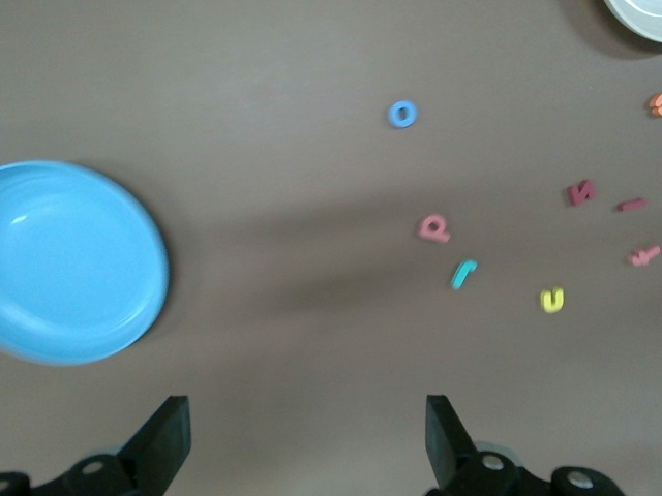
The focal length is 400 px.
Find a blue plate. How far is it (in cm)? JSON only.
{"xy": [84, 258], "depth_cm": 39.1}
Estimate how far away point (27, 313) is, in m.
0.397
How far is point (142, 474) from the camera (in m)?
0.114
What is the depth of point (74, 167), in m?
0.355
